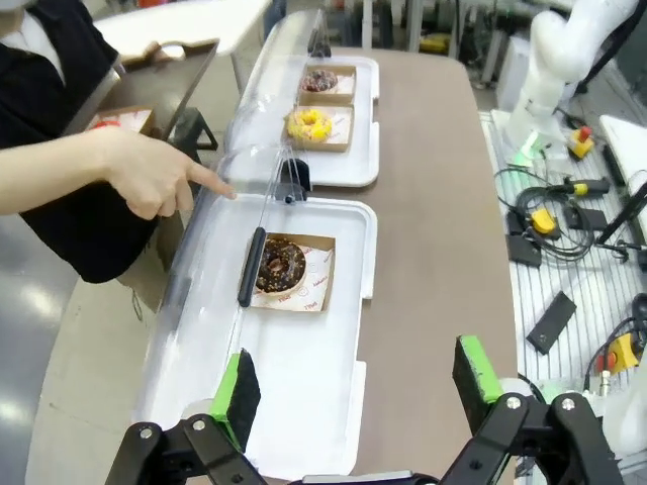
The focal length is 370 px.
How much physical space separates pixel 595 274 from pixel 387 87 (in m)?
0.712

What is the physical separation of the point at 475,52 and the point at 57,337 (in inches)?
123.58

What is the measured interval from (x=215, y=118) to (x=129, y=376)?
1480 millimetres

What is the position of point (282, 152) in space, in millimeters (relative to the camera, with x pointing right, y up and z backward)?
(-55, 131, -491)

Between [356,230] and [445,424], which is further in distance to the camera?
[356,230]

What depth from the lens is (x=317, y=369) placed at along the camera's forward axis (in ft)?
1.679

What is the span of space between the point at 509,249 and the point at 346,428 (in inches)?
21.73

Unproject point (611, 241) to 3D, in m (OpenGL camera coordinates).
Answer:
(0.779, 0.013, -0.770)

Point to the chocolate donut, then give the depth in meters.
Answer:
[280,264], 0.576 meters

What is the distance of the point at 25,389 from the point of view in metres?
1.297

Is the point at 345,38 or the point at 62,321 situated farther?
the point at 345,38

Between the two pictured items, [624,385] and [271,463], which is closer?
[271,463]

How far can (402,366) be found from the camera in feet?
1.696

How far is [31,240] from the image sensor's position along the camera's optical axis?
1.727 meters

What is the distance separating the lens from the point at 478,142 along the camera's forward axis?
75.3 centimetres

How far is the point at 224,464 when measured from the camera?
8.3 cm

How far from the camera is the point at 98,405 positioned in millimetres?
1280

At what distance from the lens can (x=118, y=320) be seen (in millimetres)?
1478
